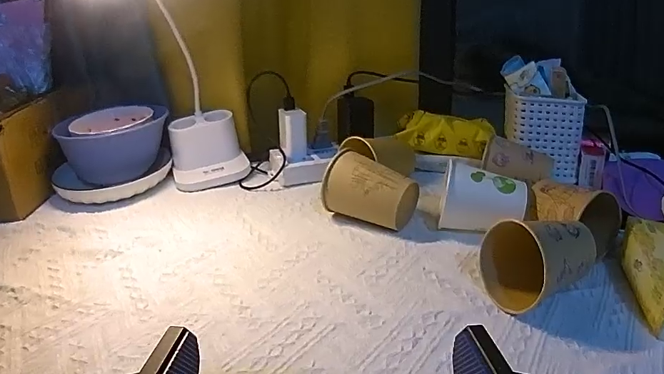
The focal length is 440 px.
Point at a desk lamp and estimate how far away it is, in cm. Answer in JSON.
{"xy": [203, 141], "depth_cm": 56.6}
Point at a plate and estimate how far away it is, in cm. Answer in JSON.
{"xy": [68, 187], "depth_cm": 50.6}
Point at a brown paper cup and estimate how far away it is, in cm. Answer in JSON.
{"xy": [362, 189], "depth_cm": 42.7}
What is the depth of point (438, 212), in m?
0.474
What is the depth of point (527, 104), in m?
0.489
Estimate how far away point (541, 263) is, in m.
0.334
